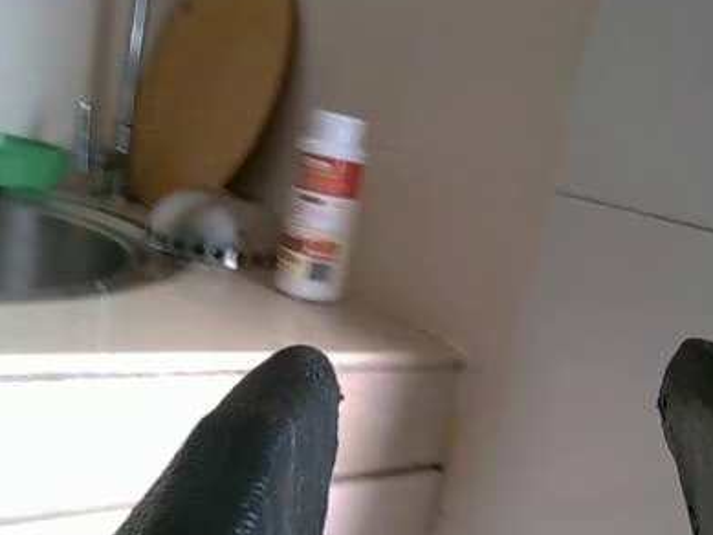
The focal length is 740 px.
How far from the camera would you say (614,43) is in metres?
0.397

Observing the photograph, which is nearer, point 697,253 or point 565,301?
point 697,253

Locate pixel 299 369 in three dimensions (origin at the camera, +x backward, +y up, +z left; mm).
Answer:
(-91, -12, 7)

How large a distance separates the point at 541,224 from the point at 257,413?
14.85 inches

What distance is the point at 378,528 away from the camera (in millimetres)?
466

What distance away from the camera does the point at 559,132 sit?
42.5cm

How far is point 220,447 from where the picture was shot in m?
0.070

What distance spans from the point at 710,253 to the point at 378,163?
0.292m

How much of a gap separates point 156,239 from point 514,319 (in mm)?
321

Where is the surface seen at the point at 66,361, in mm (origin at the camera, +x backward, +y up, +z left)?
(-345, -43, 128)

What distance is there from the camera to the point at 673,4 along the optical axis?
14.45 inches

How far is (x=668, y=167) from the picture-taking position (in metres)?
0.359

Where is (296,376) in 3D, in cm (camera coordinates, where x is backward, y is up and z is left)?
(-8.8, -1.3, 0.7)

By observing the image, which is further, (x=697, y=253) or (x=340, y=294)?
(x=340, y=294)

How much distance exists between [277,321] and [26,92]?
51.9cm

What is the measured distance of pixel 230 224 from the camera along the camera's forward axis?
611mm

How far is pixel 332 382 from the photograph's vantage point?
101 mm

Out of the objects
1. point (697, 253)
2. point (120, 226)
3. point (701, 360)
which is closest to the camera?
point (701, 360)

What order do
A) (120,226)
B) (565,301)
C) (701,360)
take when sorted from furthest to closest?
(120,226)
(565,301)
(701,360)

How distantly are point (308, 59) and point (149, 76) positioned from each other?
252mm

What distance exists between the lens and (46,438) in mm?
348

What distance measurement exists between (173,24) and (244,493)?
2.834 ft

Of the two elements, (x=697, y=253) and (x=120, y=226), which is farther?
(x=120, y=226)
